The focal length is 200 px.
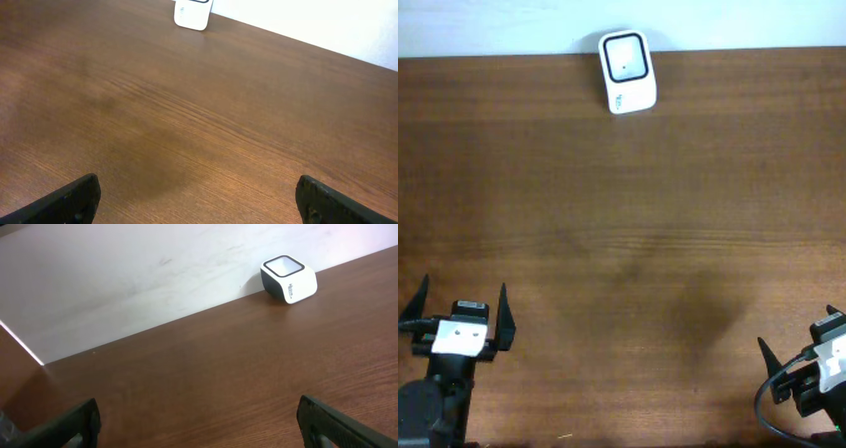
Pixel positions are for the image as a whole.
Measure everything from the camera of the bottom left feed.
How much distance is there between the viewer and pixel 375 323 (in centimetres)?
34.8

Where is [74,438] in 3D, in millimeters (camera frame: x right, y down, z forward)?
(-52, 42, 82)

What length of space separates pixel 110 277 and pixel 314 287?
53.5 cm

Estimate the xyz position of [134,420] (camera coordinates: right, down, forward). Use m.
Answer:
(-0.110, 0.142, 0.338)

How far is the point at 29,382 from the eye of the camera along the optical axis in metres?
0.600

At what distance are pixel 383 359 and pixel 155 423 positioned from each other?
35.0cm

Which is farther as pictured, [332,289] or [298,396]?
[332,289]

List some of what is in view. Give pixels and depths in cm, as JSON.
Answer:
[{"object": "pale wall", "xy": [124, 280], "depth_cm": 57.0}]

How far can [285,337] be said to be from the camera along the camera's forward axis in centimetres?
39.6

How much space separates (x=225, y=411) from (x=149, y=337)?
0.370 m

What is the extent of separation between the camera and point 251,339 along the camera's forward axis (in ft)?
1.393

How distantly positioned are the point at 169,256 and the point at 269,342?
1.144 ft

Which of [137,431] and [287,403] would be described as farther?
[137,431]

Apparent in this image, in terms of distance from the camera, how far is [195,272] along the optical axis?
573mm

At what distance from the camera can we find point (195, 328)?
0.550m

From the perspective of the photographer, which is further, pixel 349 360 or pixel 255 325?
pixel 255 325

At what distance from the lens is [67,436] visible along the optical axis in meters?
0.075

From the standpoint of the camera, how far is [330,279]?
539 mm
